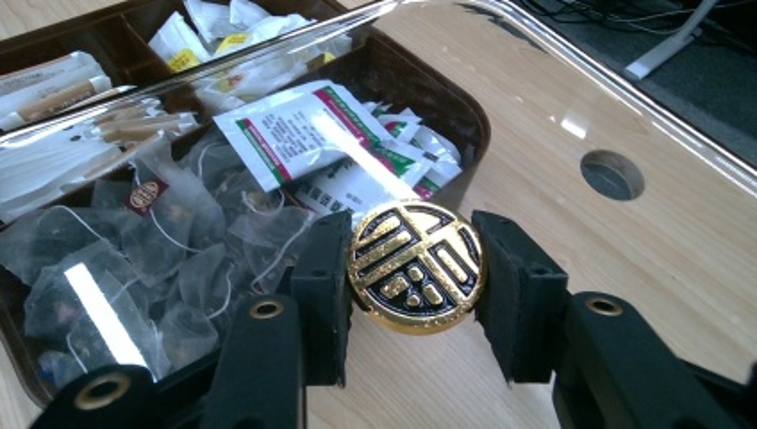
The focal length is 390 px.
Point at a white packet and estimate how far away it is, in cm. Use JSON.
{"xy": [295, 134], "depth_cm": 22.0}
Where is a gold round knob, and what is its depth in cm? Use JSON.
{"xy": [416, 267], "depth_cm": 8.9}
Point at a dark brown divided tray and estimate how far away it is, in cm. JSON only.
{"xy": [384, 75], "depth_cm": 28.7}
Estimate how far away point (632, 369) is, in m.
0.053
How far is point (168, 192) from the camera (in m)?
0.191
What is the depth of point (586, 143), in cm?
31.7
